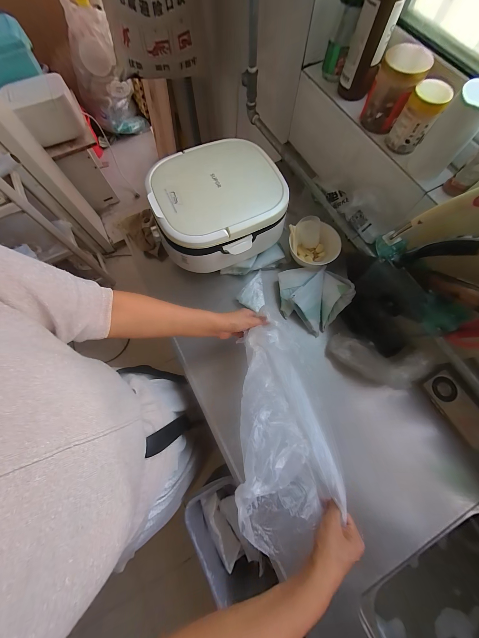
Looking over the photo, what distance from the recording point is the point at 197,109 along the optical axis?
1049mm

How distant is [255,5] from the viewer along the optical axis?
1.654 feet

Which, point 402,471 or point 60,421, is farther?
point 402,471

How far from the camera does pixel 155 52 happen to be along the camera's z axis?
0.737m

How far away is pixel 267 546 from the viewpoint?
33.7cm

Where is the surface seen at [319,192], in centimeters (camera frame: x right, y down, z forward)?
(21.2, -33.6, 61.0)

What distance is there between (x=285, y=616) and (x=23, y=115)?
1946 mm

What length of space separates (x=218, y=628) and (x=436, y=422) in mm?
602

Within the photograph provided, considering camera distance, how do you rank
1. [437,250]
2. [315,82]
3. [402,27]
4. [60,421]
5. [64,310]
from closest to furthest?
[60,421]
[64,310]
[437,250]
[402,27]
[315,82]

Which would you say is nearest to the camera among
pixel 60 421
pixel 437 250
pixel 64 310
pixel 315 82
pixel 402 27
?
pixel 60 421

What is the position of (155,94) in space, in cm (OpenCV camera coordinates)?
(-43.2, -115.7, 118.3)

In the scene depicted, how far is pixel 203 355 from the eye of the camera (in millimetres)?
671

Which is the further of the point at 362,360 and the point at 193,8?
the point at 193,8

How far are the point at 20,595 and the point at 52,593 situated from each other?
0.021 metres

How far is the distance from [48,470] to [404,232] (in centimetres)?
57.3

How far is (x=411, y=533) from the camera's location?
0.470m

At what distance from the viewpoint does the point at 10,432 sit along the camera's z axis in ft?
0.531

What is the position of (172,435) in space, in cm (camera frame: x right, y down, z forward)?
(-12.4, 21.6, 42.6)

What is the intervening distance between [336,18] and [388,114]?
0.232m

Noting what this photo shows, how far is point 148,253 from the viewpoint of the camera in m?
0.677

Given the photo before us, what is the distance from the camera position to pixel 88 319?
0.314 m

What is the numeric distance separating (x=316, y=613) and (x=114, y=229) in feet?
6.365

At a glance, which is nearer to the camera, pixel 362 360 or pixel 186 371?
pixel 362 360
